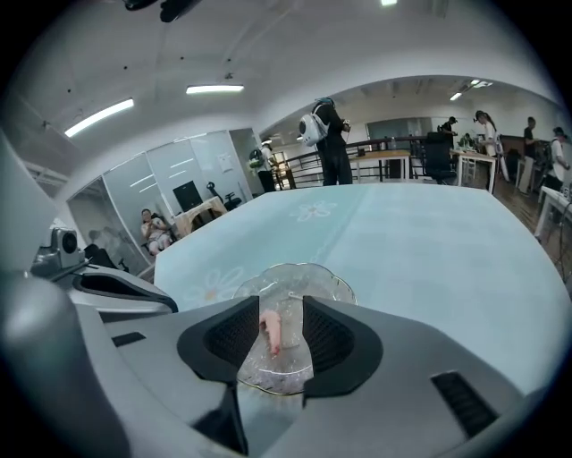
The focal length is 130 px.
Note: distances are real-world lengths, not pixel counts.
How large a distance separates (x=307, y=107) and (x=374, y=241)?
12.279 ft

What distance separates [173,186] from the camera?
241.5 cm

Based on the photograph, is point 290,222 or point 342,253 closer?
point 342,253

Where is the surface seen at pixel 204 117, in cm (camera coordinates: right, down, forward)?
(-200.2, -271.9, 248.0)

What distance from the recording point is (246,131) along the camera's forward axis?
3393mm

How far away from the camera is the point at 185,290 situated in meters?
0.253

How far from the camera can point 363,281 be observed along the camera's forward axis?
6.58 inches

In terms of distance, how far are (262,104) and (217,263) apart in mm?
4497

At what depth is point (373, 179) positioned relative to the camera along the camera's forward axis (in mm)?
2720

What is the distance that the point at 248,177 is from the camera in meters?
3.734

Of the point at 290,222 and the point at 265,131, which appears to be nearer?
the point at 290,222

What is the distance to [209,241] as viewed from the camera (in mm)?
467

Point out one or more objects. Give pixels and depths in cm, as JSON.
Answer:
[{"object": "shrimp", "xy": [270, 328], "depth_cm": 13.3}, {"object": "plate", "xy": [332, 288], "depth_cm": 12.6}]

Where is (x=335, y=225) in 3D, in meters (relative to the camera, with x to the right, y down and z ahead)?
(0.121, -0.005, 0.315)

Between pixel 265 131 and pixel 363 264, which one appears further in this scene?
pixel 265 131

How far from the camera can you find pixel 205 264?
33.2 cm

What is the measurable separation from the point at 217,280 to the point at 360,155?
2.433 m

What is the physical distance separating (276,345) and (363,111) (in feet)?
24.550
